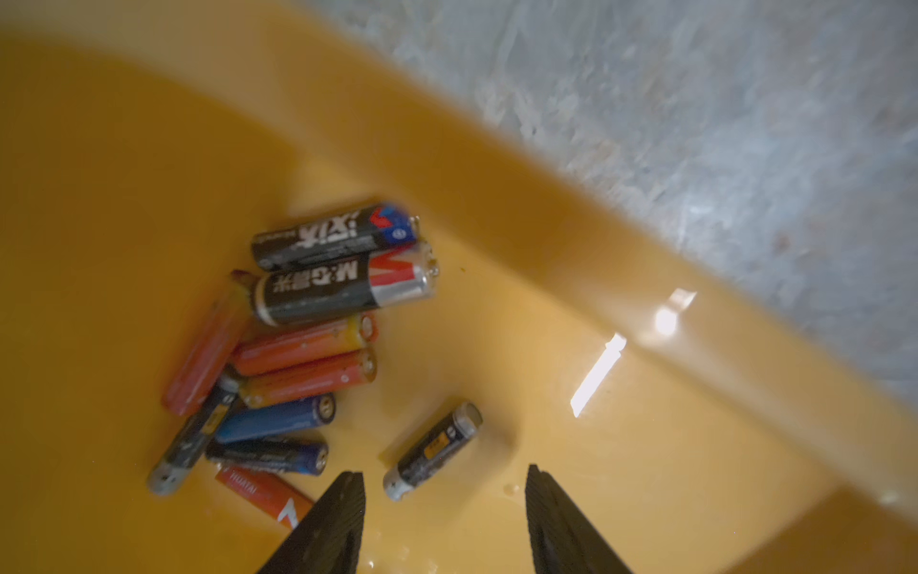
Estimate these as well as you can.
How far forward is the dark battery at x=454, y=431, measured from the fingertips along where the gripper points, in metres? Reply in plain English.
Answer: Around 0.009 meters forward.
What lateral and vertical jog brings the TCP onto the line toward the dark battery at x=454, y=431, in metres? Reply in plain English.
Answer: Move 0.002 meters right and 0.008 meters up to align with the dark battery at x=454, y=431.
